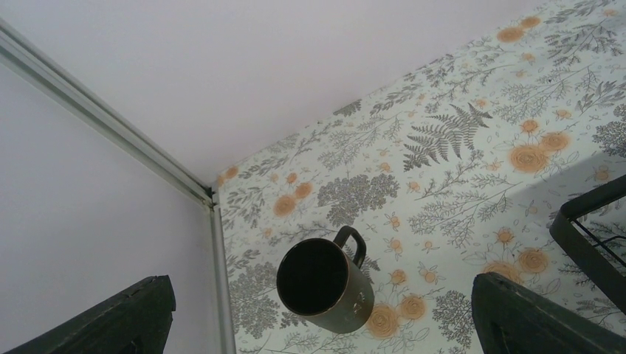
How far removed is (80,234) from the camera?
0.367 m

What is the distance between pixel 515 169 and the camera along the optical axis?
42.6 cm

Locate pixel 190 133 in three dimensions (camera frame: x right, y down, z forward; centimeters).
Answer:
(-21.8, -7.6, 56.2)

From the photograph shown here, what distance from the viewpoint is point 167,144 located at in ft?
1.851

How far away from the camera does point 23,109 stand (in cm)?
37.5

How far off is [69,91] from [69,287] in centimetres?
26.1

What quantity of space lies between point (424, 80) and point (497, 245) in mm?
322

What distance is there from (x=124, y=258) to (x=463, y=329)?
42.0cm

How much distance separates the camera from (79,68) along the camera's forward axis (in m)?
0.436

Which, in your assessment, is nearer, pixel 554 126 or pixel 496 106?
pixel 554 126

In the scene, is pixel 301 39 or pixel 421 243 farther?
pixel 301 39

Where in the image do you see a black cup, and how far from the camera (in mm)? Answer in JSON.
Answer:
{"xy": [325, 283], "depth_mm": 411}

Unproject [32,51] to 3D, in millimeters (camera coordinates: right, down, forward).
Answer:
(-356, -157, 399)

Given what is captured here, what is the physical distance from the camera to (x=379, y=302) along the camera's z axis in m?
0.400

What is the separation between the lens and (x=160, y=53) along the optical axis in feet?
1.481

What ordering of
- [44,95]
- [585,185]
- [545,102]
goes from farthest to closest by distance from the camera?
[545,102] > [44,95] > [585,185]

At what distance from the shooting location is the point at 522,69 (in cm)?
50.8

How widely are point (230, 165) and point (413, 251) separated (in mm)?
394
